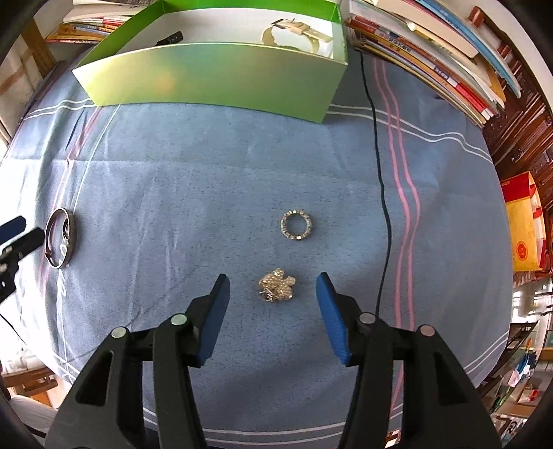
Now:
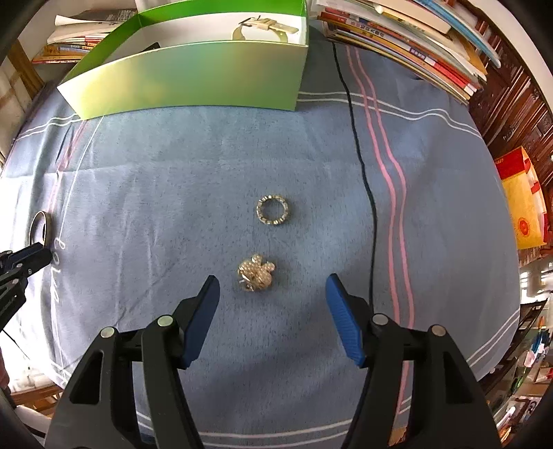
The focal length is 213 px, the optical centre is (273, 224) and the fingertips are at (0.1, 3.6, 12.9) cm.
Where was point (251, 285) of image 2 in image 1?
[271, 297]
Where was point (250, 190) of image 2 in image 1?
[275, 203]
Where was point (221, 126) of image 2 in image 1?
[248, 131]
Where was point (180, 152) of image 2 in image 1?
[204, 155]
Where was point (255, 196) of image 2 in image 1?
[280, 209]
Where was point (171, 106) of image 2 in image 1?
[194, 103]
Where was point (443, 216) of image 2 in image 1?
[448, 241]
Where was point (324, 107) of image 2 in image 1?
[350, 122]
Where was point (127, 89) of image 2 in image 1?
[150, 80]
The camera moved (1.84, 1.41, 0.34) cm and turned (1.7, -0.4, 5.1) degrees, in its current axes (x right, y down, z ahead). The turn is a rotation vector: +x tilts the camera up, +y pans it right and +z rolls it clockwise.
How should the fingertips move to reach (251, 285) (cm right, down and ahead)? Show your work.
Match in image 1: (271, 297)
Lens distortion: small
With the camera's turn undone = (271, 297) rotated by (-1.7, 0.4, -5.1) degrees = (279, 304)
Shift in x = 279 − 251 = 28 px
Pixels from centre = 279 − 273 = 6 px
Depth = (focal length × move right − pixels from centre × move ahead) / shift = (213 × 1.84 − 6 × 0.34) / 28 = (391.92 − 2.04) / 28 = 389.88 / 28 = 13.9 cm
Right of the camera = (x − centre x) × depth / focal length = (251 − 273) × 13.9 / 213 = -1.4 cm
Down from the camera = (y − centre y) × depth / focal length = (285 − 224) × 13.9 / 213 = 4.0 cm
Offset = (right, down, depth) − fingertips = (-1.4, 4.0, 13.9) − (0.1, 3.6, 12.9) = (-1.5, 0.4, 1.0) cm
Between the fingers? maybe
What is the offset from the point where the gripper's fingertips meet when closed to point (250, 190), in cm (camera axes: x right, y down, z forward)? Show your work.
Match in image 1: (275, 203)
Lens distortion: small
With the camera's turn undone = (275, 203) rotated by (-1.7, 0.4, -5.1) degrees = (275, 209)
Shift in x = 275 − 250 = 25 px
Pixels from centre = 275 − 273 = 2 px
Depth = (focal length × move right − pixels from centre × move ahead) / shift = (213 × 1.84 − 2 × 0.34) / 25 = (391.92 − 0.68) / 25 = 391.24 / 25 = 15.6 cm
Right of the camera ≈ -1.8 cm
Down from the camera ≈ -2.6 cm
Offset = (right, down, depth) − fingertips = (-1.8, -2.6, 15.6) − (0.1, 3.6, 12.9) = (-1.9, -6.2, 2.7) cm
Between the fingers? no
